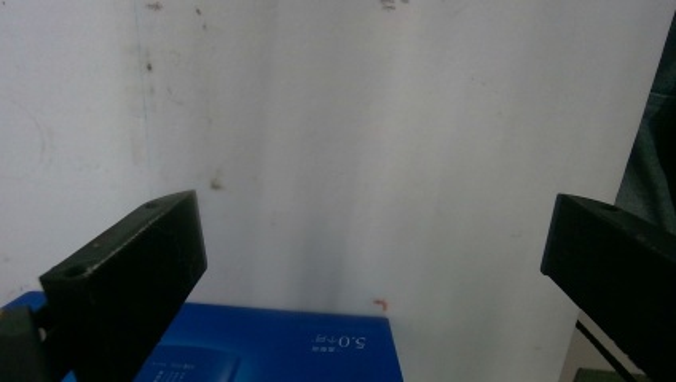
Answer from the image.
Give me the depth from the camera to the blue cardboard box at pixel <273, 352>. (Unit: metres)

0.200

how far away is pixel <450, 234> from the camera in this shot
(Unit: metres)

0.227

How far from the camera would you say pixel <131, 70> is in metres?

0.195

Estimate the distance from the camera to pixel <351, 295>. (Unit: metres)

0.238

